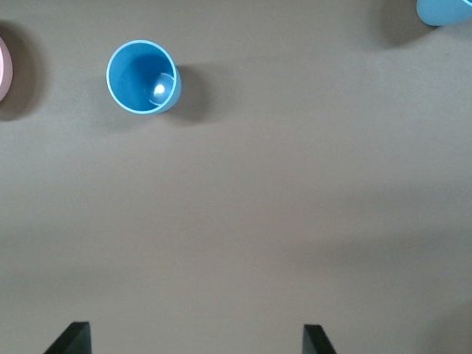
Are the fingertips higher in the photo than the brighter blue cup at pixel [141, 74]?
No.

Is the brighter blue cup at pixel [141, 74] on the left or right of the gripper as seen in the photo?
Left.

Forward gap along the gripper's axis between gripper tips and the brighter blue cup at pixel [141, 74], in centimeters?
33.0 cm.

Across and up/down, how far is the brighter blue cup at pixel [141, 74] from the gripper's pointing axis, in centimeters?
9.3 cm left / 19.0 cm up.

